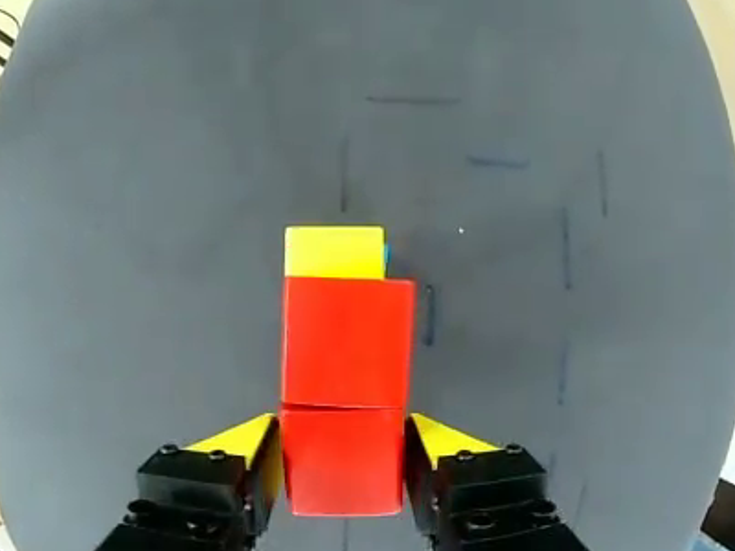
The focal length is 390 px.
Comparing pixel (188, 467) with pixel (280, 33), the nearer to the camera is pixel (188, 467).
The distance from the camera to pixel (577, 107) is 0.208 m.
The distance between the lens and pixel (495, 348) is 0.204 m.
